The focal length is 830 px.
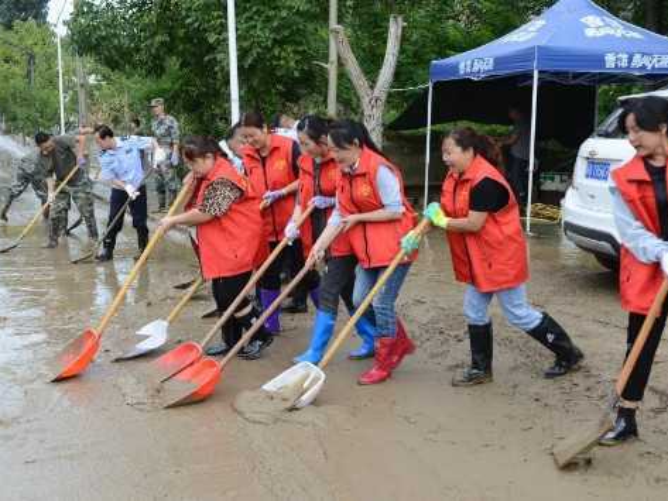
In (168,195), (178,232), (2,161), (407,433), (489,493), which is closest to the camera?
(489,493)

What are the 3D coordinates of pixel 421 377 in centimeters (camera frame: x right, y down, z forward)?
(55, 81, 522)

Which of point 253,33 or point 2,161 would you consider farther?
point 2,161

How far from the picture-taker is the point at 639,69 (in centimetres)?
981

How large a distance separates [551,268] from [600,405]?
3759 mm

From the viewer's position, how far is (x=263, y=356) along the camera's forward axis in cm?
581

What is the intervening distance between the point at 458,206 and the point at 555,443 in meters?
1.40

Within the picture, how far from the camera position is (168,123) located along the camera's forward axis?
1349cm

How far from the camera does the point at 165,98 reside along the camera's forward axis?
1638 cm

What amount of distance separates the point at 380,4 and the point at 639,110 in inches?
424

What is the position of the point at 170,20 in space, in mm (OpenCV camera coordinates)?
(-2687, -3781, 13689)

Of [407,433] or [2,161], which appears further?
[2,161]

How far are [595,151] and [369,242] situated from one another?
9.68ft

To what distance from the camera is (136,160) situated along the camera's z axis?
993 cm

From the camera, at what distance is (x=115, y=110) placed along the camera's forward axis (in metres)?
32.5

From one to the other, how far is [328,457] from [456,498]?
2.34ft

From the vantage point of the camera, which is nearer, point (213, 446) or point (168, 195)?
point (213, 446)

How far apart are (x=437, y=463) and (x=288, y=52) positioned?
9.70 metres

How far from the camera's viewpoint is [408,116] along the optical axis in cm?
1367

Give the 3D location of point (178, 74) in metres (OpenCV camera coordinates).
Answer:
(-2.95, -3.35, 15.83)

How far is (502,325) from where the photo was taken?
6.23 m

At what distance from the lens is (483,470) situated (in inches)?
150

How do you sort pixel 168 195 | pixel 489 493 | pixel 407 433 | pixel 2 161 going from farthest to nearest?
pixel 2 161 > pixel 168 195 > pixel 407 433 > pixel 489 493
